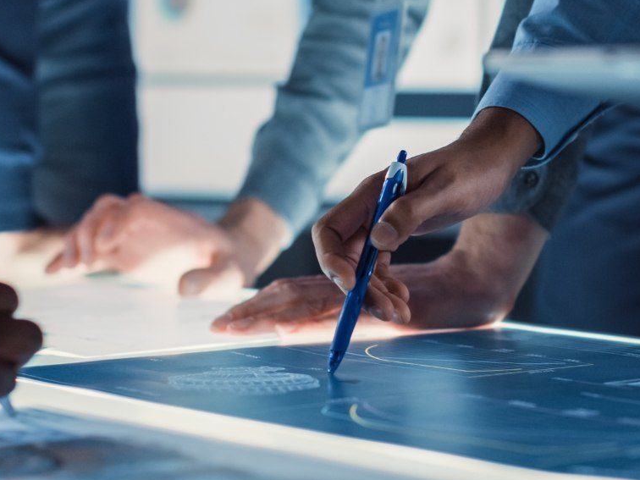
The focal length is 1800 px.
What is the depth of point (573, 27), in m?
1.236
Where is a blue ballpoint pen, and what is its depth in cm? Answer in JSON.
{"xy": [366, 264], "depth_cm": 110.1}
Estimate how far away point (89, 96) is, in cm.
197.6
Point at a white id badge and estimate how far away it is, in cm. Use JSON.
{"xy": [382, 61], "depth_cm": 151.4}
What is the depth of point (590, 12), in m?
1.239
